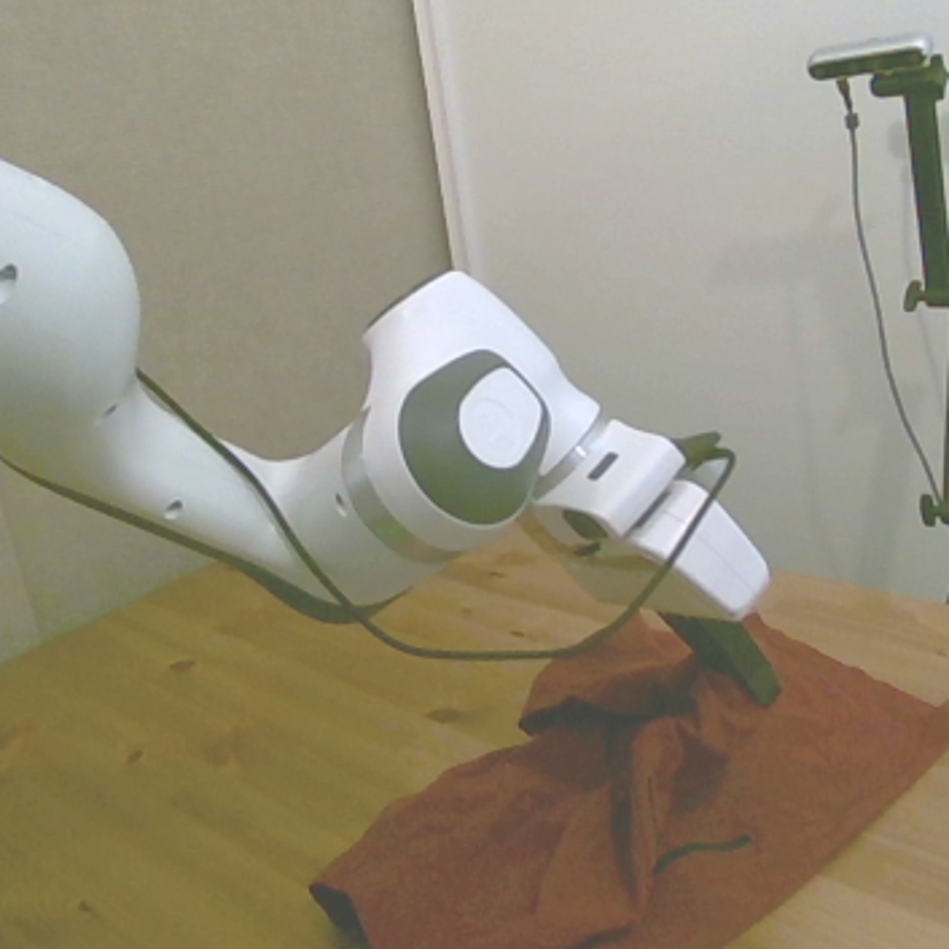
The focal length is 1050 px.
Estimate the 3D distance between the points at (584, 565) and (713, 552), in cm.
15.3
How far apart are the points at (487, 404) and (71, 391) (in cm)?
20.5
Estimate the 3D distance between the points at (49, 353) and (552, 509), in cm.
29.3
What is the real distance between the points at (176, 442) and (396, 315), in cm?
13.7
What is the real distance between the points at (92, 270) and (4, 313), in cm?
4.0
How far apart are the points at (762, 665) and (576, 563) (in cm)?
13.8
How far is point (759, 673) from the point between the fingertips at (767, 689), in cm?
2.1
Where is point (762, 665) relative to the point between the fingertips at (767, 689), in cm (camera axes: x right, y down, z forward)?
-0.6, -1.9, -1.2
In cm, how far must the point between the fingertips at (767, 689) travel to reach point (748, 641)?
4.3
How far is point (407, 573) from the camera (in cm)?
56.7
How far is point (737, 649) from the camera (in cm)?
66.6
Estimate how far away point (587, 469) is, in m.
0.61
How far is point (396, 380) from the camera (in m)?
0.56
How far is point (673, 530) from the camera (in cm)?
57.5
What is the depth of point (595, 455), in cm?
61.7
